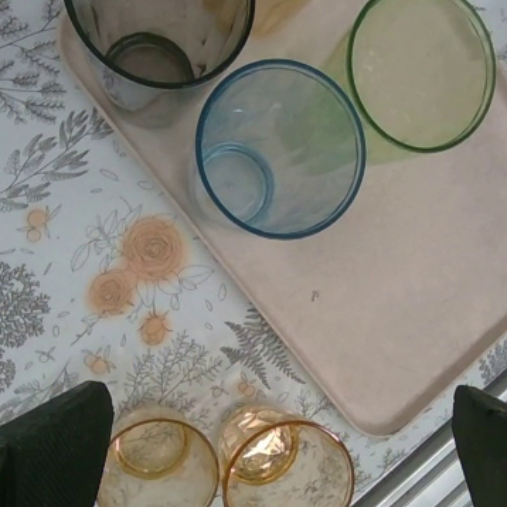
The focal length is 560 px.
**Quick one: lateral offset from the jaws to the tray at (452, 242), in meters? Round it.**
Around 0.14m right.

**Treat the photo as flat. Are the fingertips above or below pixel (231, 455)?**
In the photo, the fingertips are above pixel (231, 455).

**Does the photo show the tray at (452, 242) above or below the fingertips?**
In the photo, the tray at (452, 242) is above the fingertips.

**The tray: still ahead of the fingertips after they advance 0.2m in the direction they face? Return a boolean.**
True

